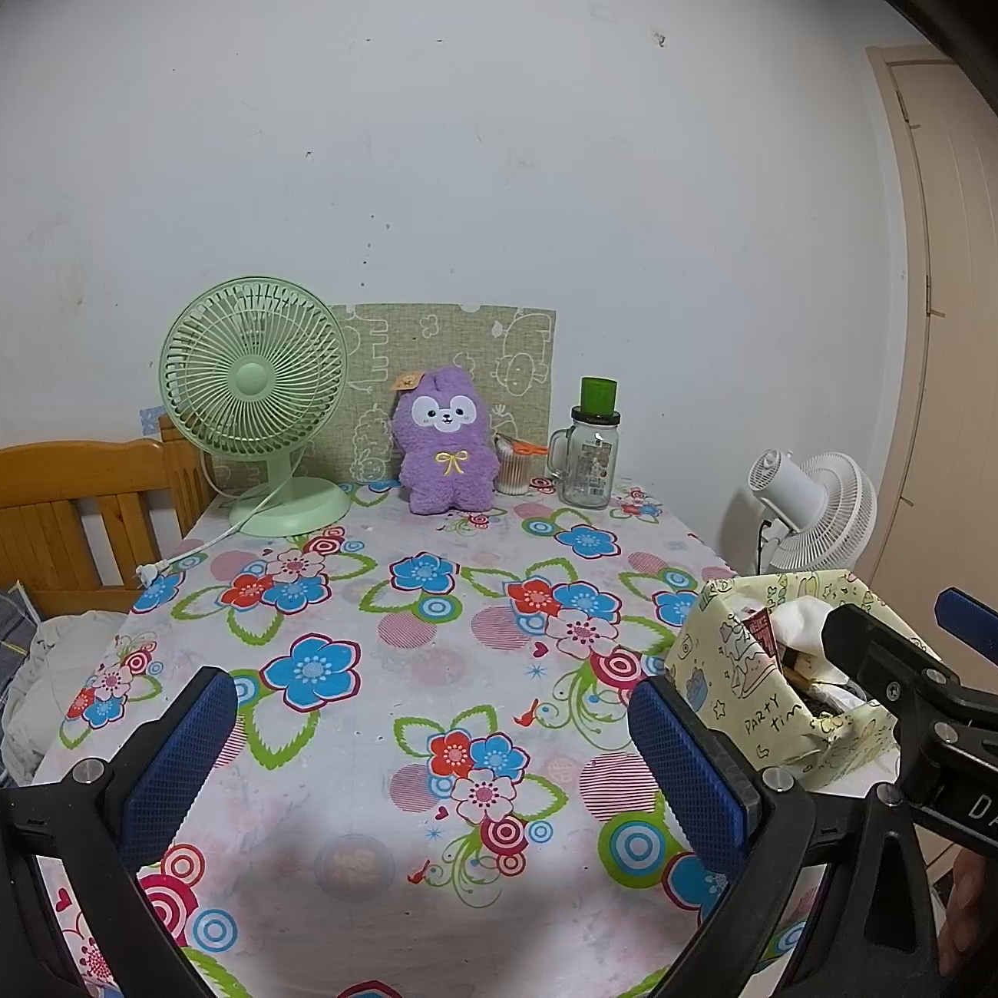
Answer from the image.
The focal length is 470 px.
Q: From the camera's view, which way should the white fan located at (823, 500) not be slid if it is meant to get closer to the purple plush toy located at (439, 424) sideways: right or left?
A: right
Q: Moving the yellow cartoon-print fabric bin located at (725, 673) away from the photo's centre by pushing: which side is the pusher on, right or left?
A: left
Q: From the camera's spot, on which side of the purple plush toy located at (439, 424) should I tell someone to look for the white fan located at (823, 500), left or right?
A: right
